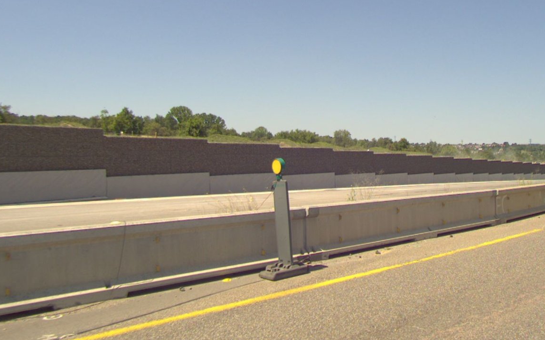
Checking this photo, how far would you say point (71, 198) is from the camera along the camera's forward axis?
35260 mm

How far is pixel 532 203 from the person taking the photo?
1216 centimetres

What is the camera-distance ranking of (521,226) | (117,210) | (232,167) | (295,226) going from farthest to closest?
(232,167)
(117,210)
(521,226)
(295,226)

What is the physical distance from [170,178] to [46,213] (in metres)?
16.8

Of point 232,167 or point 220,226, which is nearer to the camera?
point 220,226

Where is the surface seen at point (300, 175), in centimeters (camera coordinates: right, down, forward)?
(334, 63, 5401)

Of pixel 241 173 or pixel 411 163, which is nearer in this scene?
pixel 241 173

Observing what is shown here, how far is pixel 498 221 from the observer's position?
10466mm

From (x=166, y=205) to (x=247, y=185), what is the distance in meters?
18.7

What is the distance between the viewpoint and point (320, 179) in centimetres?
5666

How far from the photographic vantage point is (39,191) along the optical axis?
33.7 m

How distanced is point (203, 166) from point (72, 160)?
11.9m

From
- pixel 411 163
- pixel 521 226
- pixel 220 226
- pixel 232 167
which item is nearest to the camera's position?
pixel 220 226

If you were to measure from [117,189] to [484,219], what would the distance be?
3226 centimetres

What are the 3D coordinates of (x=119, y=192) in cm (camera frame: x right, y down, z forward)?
(-1181, 170, 3800)

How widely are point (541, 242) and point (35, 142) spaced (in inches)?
1308

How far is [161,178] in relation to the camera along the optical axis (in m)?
40.6

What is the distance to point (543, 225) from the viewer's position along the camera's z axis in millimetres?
10202

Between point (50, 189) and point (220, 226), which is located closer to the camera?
point (220, 226)

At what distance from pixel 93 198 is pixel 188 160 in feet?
30.7

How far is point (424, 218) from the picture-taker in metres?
8.88

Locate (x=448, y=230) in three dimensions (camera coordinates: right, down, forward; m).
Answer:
(3.50, 1.16, 9.17)

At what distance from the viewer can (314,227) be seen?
23.4 ft
